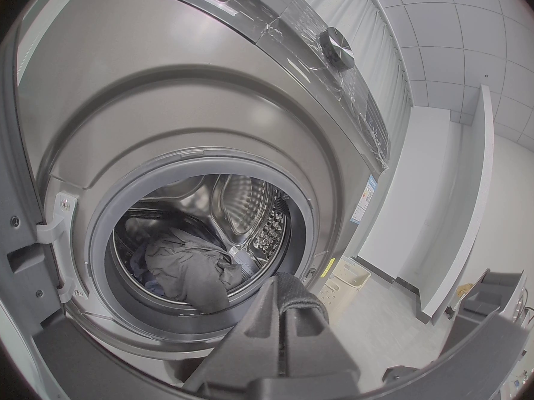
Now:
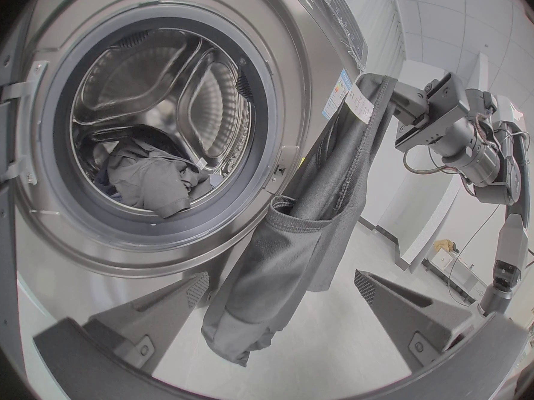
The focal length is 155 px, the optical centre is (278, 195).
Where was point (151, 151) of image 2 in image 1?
[188, 241]
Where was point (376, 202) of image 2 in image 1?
[395, 254]
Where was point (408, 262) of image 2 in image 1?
[430, 315]
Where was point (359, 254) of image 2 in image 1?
[379, 313]
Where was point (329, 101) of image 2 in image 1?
[357, 208]
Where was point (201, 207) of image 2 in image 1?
[238, 300]
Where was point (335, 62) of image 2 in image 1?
[365, 172]
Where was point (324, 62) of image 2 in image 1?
[355, 178]
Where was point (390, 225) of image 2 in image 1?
[411, 276]
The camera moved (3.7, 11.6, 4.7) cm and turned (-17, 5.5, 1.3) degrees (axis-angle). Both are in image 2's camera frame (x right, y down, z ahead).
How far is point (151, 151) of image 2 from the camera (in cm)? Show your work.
In image 1: (188, 241)
Lens distortion: too large to triangulate
Depth ≈ 27.8 cm
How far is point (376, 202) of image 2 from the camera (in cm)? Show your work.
In image 1: (395, 254)
Lens distortion: too large to triangulate
Depth ≈ 207.5 cm
